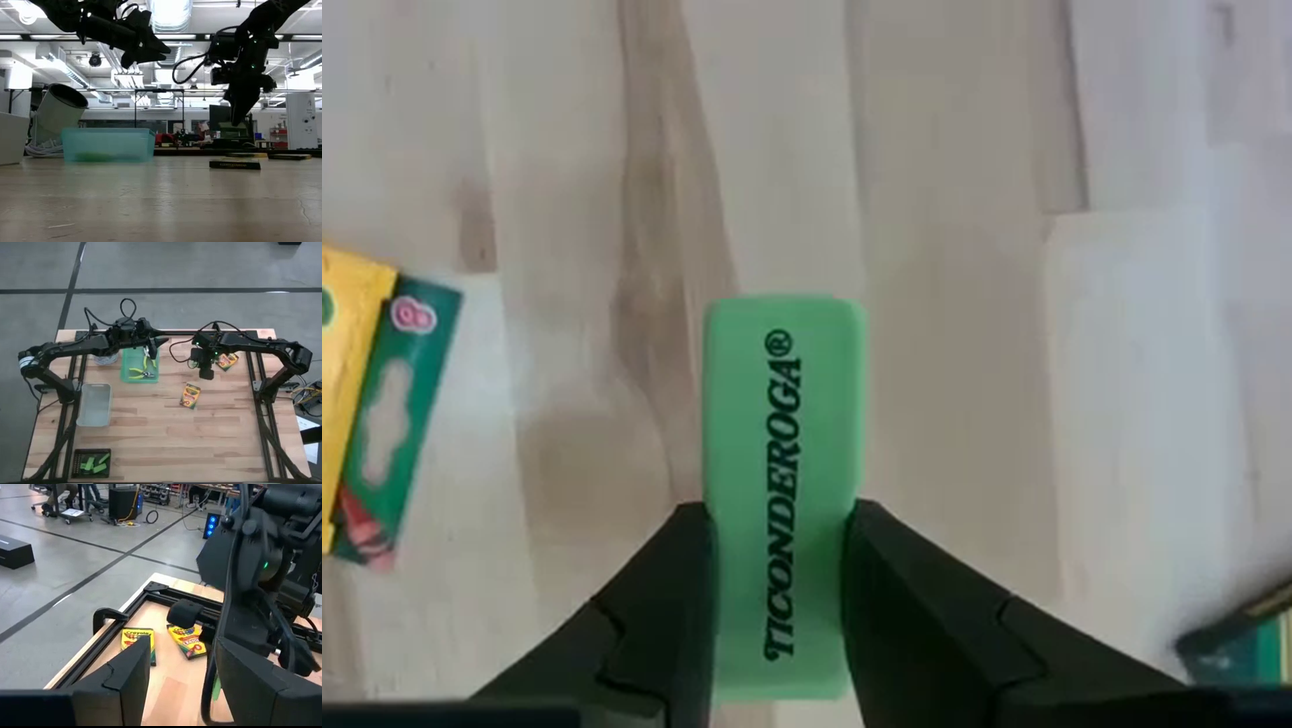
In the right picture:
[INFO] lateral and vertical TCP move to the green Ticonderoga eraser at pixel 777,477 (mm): left: 2 / up: 13
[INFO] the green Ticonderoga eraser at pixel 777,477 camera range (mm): 99
